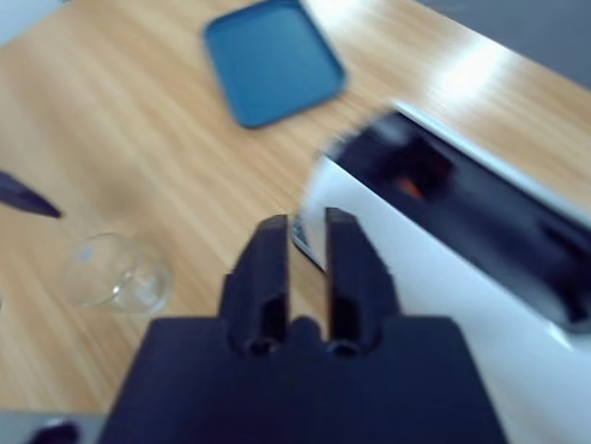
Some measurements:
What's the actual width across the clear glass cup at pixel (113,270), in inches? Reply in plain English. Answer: Just about 3.5 in.
